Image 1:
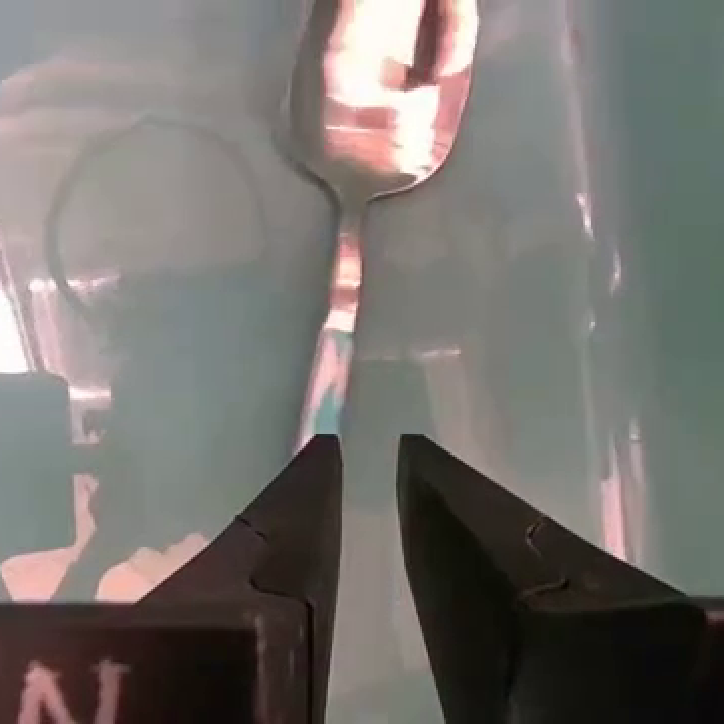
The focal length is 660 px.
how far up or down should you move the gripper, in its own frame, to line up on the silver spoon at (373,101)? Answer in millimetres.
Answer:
up 58
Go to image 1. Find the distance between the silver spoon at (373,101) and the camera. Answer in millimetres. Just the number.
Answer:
140
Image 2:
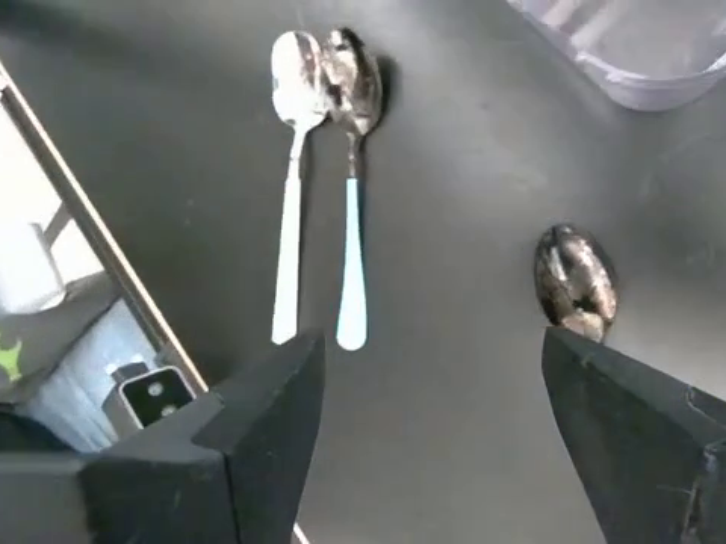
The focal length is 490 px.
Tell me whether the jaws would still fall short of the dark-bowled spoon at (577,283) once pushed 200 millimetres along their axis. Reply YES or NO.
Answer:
NO
